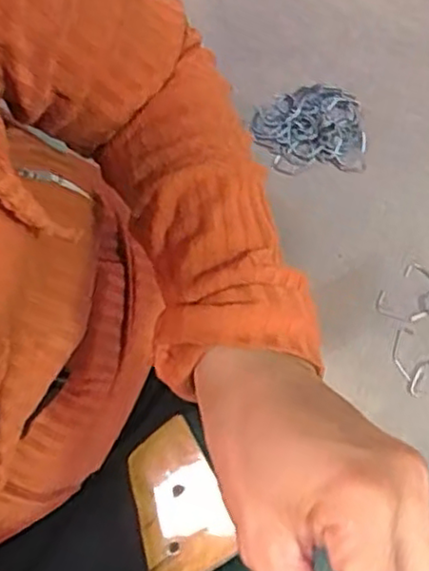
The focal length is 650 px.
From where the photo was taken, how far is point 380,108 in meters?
0.49

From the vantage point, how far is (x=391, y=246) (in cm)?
47.1

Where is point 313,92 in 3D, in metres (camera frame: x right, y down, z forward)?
(0.079, -0.153, 0.503)

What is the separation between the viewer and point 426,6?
511mm

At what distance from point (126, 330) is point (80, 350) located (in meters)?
0.03

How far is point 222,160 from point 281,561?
0.18 meters

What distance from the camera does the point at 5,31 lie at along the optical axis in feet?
0.80

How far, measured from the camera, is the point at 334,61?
514 millimetres

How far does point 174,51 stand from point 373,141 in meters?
0.22

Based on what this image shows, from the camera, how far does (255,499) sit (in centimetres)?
20.9

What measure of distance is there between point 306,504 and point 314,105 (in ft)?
1.21

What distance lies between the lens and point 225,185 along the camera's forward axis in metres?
0.29

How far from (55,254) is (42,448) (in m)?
0.14

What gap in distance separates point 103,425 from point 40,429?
0.144 feet

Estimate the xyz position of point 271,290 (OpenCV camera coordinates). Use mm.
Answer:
(23, 2, 253)

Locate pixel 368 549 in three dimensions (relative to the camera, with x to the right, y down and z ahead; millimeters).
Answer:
(44, 76, 183)

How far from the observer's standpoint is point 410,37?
0.51m

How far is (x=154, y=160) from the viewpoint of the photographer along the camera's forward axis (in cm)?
31.0

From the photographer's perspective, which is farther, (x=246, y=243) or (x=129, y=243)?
(x=129, y=243)
